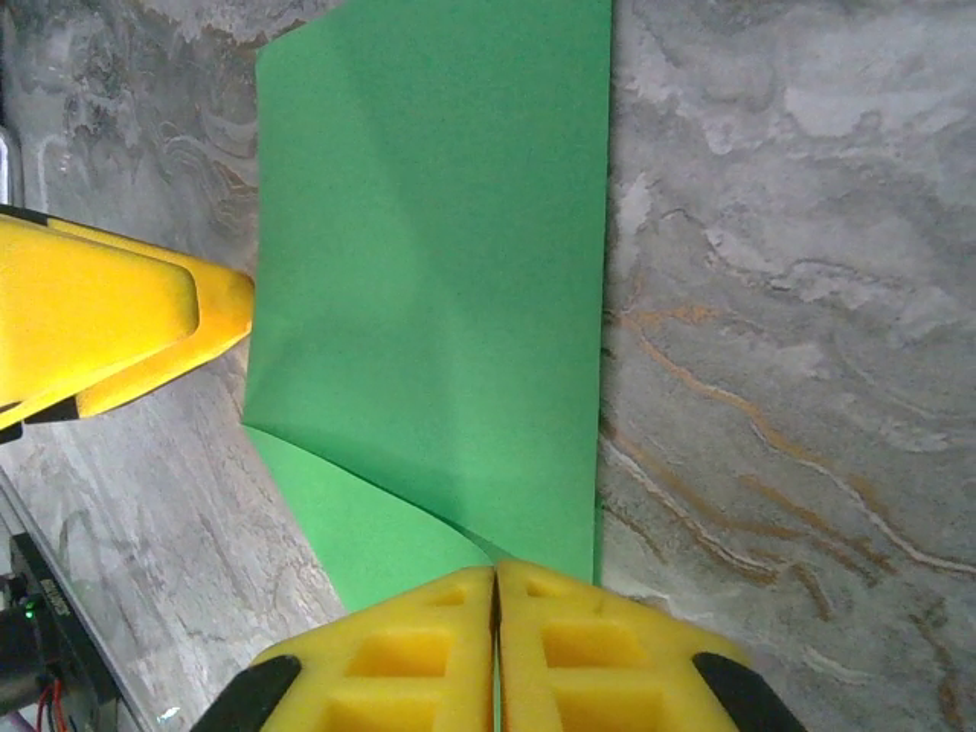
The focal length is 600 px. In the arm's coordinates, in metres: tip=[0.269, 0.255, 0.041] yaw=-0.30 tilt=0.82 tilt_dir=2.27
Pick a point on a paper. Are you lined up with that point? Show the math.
Paper: pixel (424, 369)
Spot straight below the gripper: (583, 550)
Offset right in the picture ≈ -0.039 m
Offset up in the picture ≈ 0.033 m
Picture right, in the arm's axes = (cos(yaw), sin(yaw)) = (cos(-0.30), sin(-0.30)) = (0.955, -0.296)
Picture up, in the arm's axes = (-sin(yaw), cos(yaw)) = (0.296, 0.955)
Move = offset right × picture right + offset up × picture up = -0.039 × (0.955, -0.296) + 0.033 × (0.296, 0.955) = (-0.027, 0.043) m
New position = tip + move = (0.269, 0.255) + (-0.027, 0.043) = (0.242, 0.298) m
Length of the move = √((-0.027)² + 0.043²) = 0.051 m
Lined up (within 0.02 m)? 0.051 ≥ 0.02, so no
